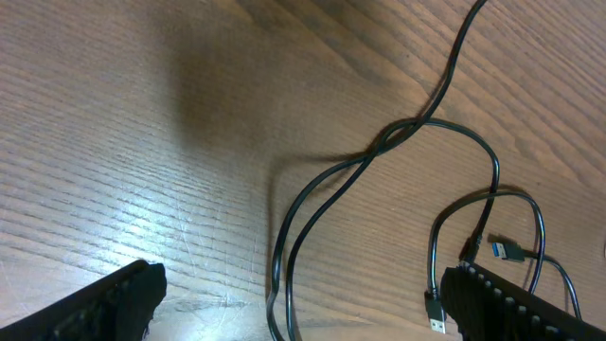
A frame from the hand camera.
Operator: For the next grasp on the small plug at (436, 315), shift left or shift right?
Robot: right
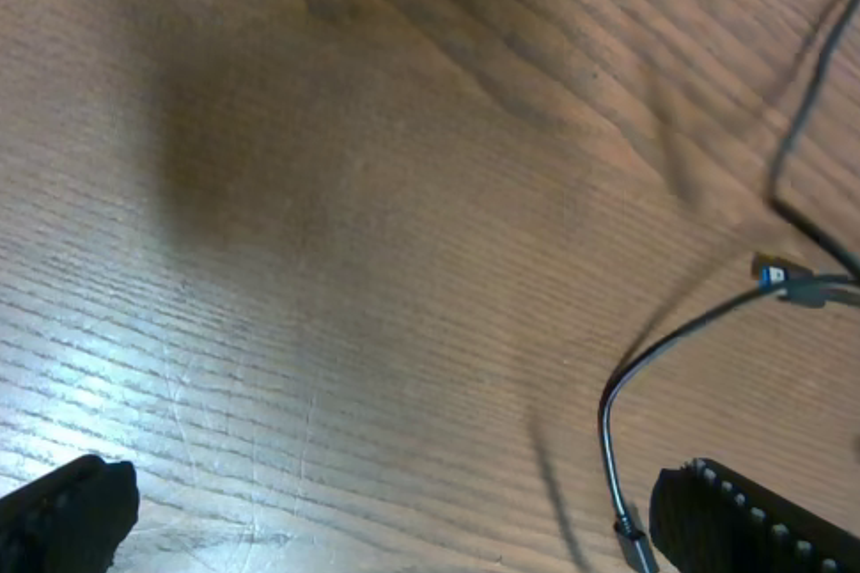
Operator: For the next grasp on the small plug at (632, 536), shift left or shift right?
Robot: right
